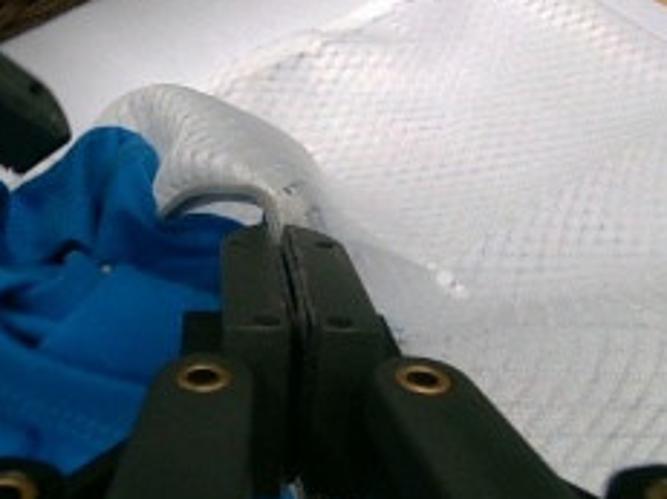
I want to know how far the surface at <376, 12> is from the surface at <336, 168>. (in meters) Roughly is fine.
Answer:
I get 0.10 m.
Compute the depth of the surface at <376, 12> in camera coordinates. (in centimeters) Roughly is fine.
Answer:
Approximately 31 cm.
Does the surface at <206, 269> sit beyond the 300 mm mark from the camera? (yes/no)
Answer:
No.
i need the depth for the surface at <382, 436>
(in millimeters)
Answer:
Somewhere near 70 mm.
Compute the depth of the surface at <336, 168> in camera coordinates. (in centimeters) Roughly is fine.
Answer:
25 cm or so.
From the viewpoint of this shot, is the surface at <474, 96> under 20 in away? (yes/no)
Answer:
Yes.
